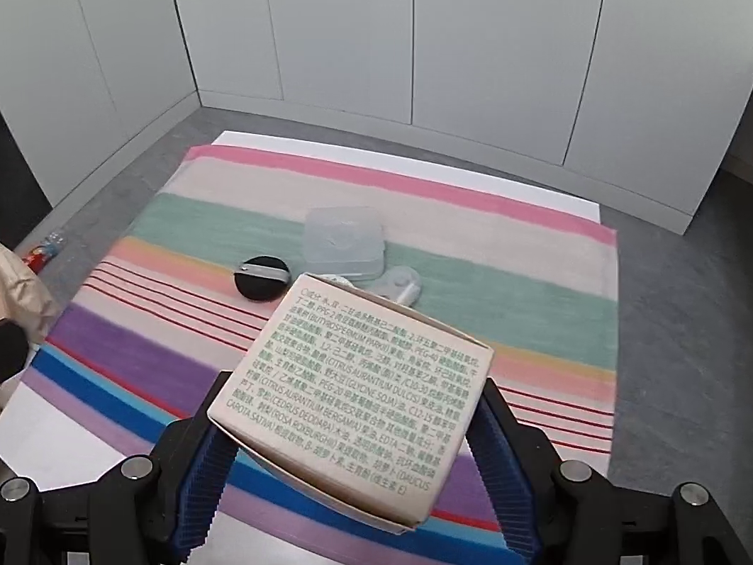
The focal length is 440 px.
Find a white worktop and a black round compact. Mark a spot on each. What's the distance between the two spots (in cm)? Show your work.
White worktop: at (52, 440), depth ≈ 32.5 cm
Black round compact: at (263, 278), depth ≈ 42.0 cm
Offset in the image plane ≈ 25.5 cm
Depth offset = 42.0 - 32.5 = 9.5 cm
Distance = √(offset in the image plane² + depth offset²) = √(25.5² + 9.5²) = 27.2 cm
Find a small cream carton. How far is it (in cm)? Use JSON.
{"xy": [357, 391], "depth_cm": 8.9}
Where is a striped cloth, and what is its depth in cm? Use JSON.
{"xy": [527, 306], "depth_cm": 39.7}
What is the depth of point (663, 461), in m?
0.665
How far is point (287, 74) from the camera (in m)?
1.337
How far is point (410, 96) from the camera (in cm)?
120.7
